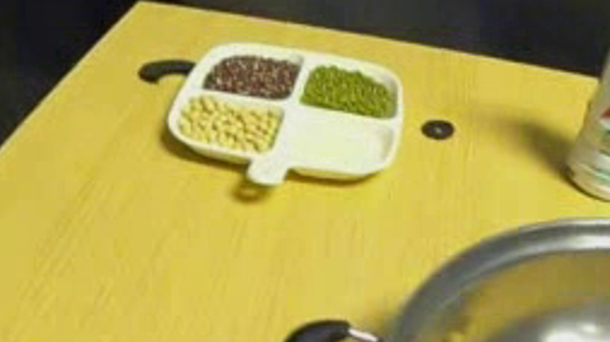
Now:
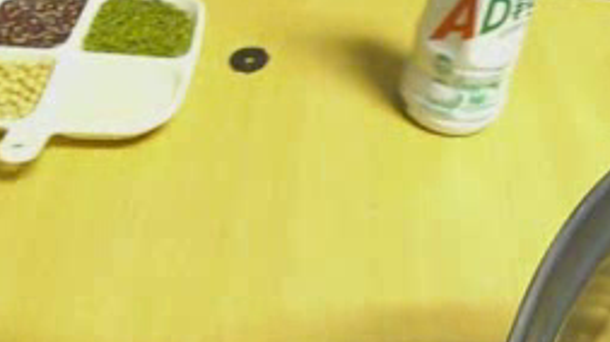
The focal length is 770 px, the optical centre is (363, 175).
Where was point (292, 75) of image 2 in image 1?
[475, 145]
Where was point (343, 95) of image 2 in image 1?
[518, 163]
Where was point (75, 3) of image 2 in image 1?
[289, 68]
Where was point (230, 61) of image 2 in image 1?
[423, 128]
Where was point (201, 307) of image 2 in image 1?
hidden
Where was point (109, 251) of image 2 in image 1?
[344, 266]
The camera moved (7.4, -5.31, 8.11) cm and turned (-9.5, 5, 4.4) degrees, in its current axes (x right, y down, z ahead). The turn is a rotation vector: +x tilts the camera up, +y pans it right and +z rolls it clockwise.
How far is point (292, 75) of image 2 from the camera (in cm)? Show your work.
Same point in image 1: (475, 145)
Lens distortion: too large to triangulate
Depth by eye ≈ 48.5 cm
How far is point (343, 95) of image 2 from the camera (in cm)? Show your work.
Same point in image 1: (518, 163)
Lens distortion: too large to triangulate
Depth by eye ≈ 47.7 cm
